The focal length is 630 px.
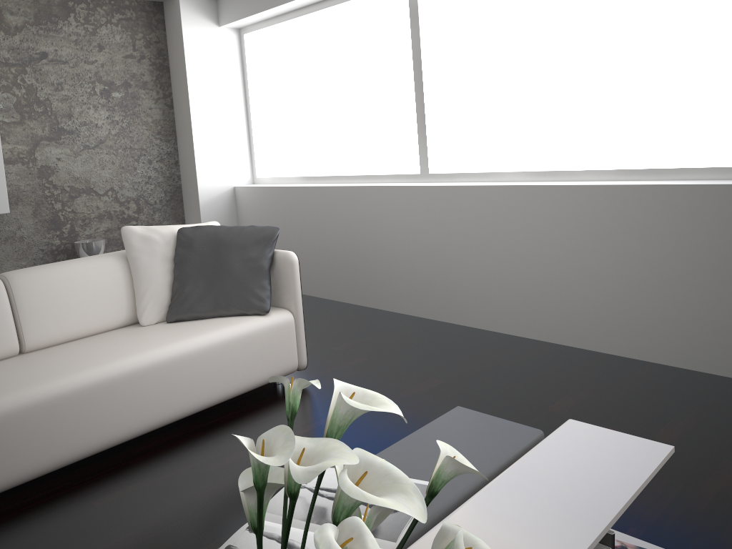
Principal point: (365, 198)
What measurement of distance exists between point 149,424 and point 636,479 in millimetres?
1855

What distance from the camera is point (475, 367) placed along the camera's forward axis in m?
3.17

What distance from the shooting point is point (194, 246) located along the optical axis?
3.17 m

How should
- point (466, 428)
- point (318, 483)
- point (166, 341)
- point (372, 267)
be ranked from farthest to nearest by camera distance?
point (372, 267)
point (166, 341)
point (466, 428)
point (318, 483)

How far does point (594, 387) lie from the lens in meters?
2.82

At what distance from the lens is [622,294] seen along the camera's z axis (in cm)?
313

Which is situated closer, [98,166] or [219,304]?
[219,304]

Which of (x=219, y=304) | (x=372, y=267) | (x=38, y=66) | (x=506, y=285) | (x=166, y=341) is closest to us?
(x=166, y=341)

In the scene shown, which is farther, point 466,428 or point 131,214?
point 131,214

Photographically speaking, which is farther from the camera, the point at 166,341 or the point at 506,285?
the point at 506,285

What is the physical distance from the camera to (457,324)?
3926 mm

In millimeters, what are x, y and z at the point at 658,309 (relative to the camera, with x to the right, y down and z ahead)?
(1399, 531, 3016)

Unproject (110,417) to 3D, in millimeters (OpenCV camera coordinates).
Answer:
(-984, 843, 2423)

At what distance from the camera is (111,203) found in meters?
5.12

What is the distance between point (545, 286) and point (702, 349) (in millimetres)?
816

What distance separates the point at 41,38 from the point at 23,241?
1523 mm

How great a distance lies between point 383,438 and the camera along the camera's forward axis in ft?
8.16

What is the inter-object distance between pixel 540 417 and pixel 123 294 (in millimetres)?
2003

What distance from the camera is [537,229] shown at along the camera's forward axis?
3.44 metres

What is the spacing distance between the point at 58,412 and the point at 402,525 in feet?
4.94

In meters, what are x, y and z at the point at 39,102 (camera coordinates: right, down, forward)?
(-2.46, -0.73, 4.74)

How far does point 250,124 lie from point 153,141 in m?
0.85

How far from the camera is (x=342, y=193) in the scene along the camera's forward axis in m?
4.56
